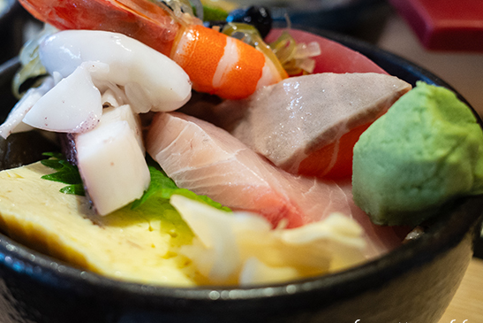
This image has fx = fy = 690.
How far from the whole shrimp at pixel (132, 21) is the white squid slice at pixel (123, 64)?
Just about 19 mm.

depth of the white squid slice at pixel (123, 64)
Approximately 151 mm.

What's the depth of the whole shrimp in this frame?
It's 165 mm away.

